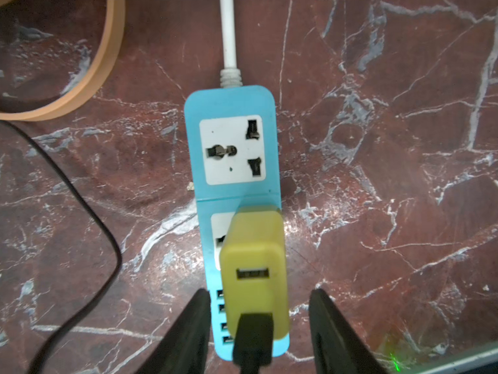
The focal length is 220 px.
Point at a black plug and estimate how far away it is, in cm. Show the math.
Position in the image: (253, 339)
Edge pixels: (234, 342), (272, 344)
Span in pixels = √((272 - 234)² + (344 - 342)²) = 38 px
True span ≈ 1.3 cm
Distance = focal length × true span / span in pixels = 220 × 1.3 / 38 = 7.5 cm
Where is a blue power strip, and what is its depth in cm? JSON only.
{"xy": [232, 102], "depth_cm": 11.9}
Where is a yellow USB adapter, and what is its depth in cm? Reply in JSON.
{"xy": [254, 249], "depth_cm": 8.5}
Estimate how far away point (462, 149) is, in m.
0.15
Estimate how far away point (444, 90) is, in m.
0.15
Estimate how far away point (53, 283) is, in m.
0.17
